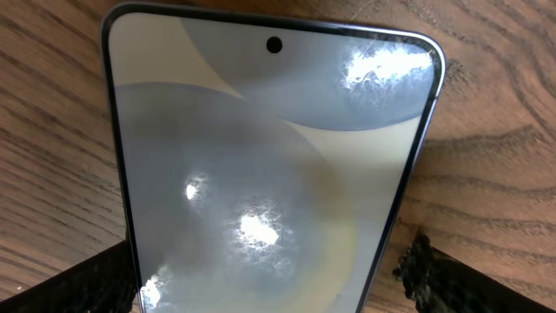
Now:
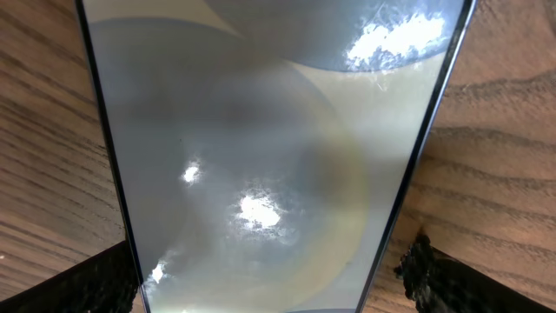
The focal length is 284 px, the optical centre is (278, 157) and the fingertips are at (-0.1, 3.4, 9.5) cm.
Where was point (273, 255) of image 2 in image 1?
[269, 279]
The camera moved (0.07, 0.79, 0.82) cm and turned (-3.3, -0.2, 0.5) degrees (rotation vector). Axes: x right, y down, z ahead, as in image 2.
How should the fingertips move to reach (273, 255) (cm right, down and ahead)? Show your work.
Match in image 1: (269, 279)
Lens distortion: small
Corrected for the turn = (269, 279) rotated by (3.3, 0.2, -0.5) degrees = (271, 260)
Disparity in y = 260 - 255 = 5 px, too small to triangulate
Estimated depth ≈ 9.4 cm
Right of the camera = (x - centre x) × depth / focal length = (273 - 278) × 9.4 / 284 = -0.2 cm
Down from the camera = (y - centre y) × depth / focal length = (255 - 157) × 9.4 / 284 = 3.2 cm
Offset = (right, down, depth) - fingertips = (-0.2, 3.2, 9.4) - (-0.1, 3.4, 9.5) = (-0.1, -0.2, -0.1) cm
Between the fingers? yes
